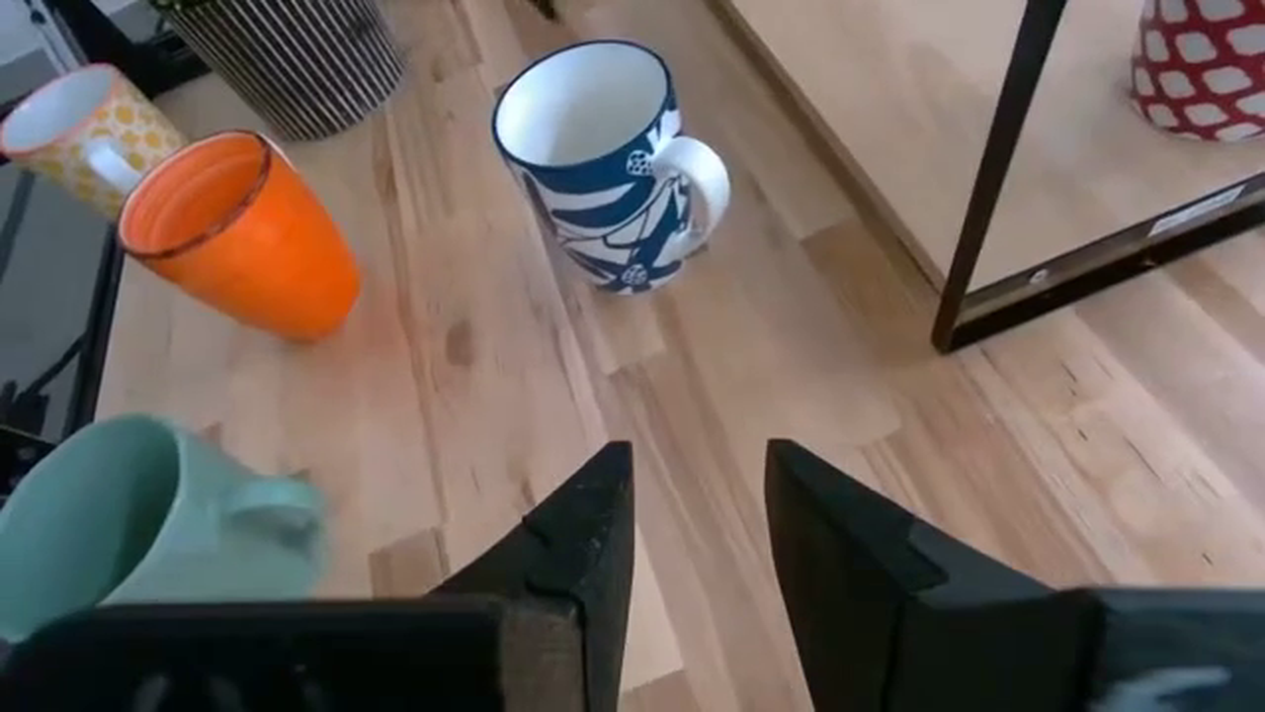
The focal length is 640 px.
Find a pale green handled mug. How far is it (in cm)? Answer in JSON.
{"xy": [143, 523], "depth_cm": 29.7}
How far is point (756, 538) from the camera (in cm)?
27.7
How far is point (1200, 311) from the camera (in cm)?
27.9
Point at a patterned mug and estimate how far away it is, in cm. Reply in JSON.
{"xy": [607, 167], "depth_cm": 26.8}
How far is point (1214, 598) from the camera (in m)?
0.036
